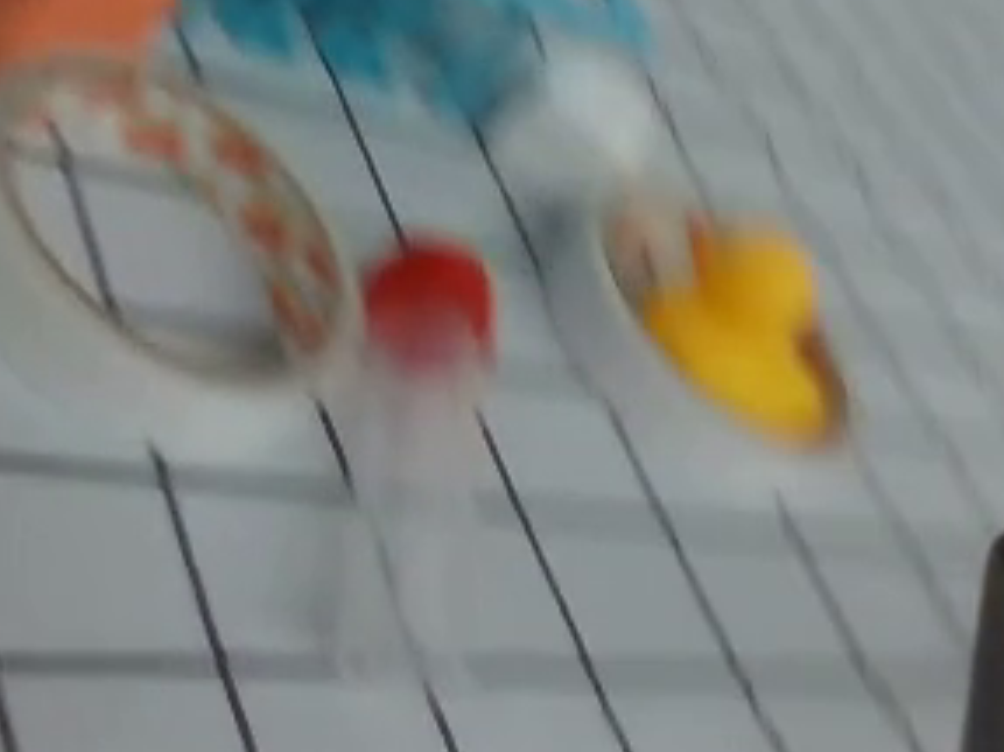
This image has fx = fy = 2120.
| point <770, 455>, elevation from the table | 2 cm |
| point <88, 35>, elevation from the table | 2 cm |
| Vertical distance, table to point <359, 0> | 2 cm |
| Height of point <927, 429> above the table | 0 cm |
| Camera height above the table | 25 cm |
